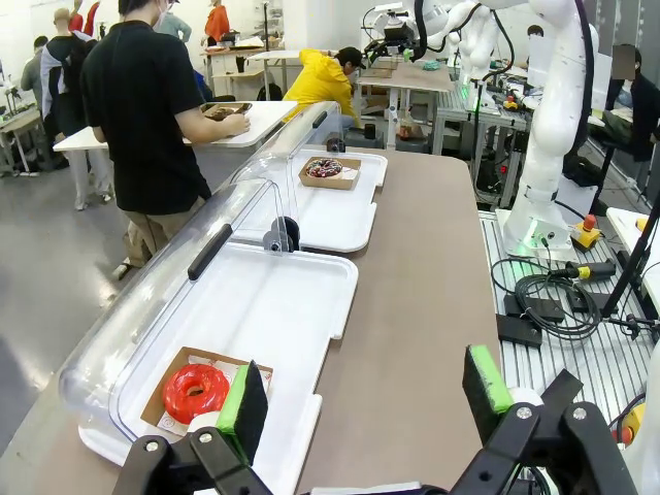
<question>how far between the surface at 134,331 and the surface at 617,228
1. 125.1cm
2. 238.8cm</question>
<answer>1.</answer>
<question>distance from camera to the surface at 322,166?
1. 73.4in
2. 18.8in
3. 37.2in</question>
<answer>3.</answer>
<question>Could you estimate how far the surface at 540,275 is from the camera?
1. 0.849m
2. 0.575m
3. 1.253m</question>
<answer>1.</answer>
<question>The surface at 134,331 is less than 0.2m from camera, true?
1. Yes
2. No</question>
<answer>2.</answer>
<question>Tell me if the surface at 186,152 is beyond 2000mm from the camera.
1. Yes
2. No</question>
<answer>2.</answer>
